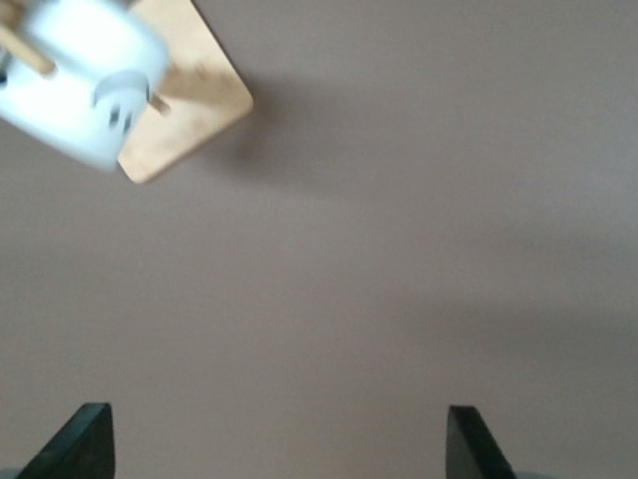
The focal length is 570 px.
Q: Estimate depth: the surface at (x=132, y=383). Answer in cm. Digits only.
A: 64.7
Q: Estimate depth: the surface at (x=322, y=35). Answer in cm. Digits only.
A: 58.2
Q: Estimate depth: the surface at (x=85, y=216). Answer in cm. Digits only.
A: 63.0
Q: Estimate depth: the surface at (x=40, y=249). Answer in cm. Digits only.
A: 64.0
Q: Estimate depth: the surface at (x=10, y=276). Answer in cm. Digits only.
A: 64.7
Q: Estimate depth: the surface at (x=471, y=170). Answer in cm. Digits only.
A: 58.3
